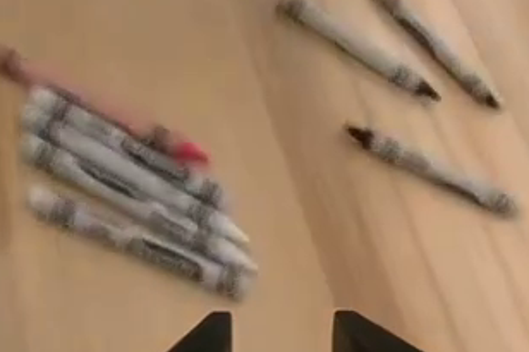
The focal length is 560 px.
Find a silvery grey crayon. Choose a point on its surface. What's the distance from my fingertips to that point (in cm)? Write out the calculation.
Where the fingertips would meet: at (290, 329), depth ≈ 10.9 cm
Silvery grey crayon: at (57, 208), depth ≈ 18.6 cm
Ahead = object depth - fingertip depth = 18.6 - 10.9 = 7.7 cm
Right of the fingertips ≈ -7.0 cm
Down from the fingertips ≈ -2.7 cm
Distance = √(ahead² + right² + down²) = √(7.7² + (-7.0)² + (-2.7)²) = 10.8 cm
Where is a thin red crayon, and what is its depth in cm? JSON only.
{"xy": [4, 60], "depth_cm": 20.2}
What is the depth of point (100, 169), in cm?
19.6
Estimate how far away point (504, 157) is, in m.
0.280
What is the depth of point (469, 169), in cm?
26.8
